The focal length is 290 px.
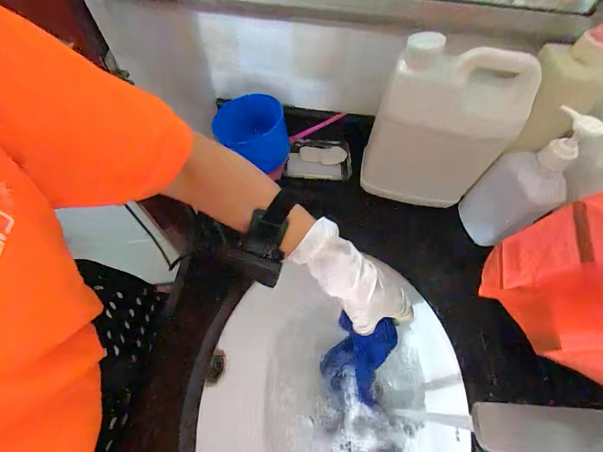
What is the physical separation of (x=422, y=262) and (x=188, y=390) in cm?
38.8

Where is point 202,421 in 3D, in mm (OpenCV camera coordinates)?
(-141, 278, 416)

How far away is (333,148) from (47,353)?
447 mm

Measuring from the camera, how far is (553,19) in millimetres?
324

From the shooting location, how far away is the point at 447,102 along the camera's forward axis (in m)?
0.33

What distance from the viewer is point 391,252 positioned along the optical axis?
50.1 cm

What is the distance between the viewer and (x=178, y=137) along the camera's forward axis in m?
0.25

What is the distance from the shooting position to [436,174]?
0.41m

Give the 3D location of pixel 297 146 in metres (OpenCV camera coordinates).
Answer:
(-0.007, -0.141, 0.521)

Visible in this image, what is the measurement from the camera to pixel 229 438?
412 mm

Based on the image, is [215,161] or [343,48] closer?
[215,161]

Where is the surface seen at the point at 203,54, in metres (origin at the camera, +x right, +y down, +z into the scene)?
(-0.151, -0.264, 0.450)

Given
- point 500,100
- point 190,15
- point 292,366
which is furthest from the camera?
point 292,366

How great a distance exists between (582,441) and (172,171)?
38.9 centimetres

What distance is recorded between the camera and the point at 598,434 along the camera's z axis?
0.725 feet

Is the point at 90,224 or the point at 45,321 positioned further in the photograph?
the point at 90,224

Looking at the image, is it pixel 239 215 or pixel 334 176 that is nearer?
pixel 239 215

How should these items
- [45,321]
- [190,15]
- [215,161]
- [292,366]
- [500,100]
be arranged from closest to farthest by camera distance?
1. [45,321]
2. [215,161]
3. [500,100]
4. [190,15]
5. [292,366]

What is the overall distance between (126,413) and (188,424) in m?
0.07

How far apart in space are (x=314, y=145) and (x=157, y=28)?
0.29 m

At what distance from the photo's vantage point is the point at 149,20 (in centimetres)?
42.8

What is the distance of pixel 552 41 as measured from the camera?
0.33m

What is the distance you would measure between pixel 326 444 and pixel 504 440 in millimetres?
259
